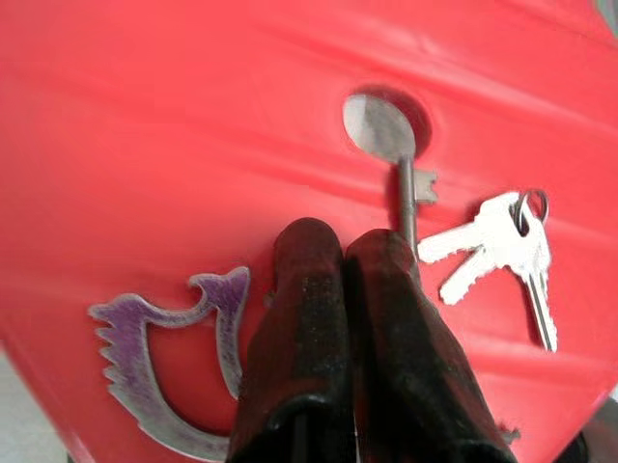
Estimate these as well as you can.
The depth of the spot at pixel (x=122, y=59) is 0.108 m.
For the spot at pixel (x=357, y=39) versus the spot at pixel (x=542, y=24), the deeper object is the spot at pixel (x=542, y=24).
The distance from the camera to the spot at pixel (x=427, y=332) is 0.058 m.
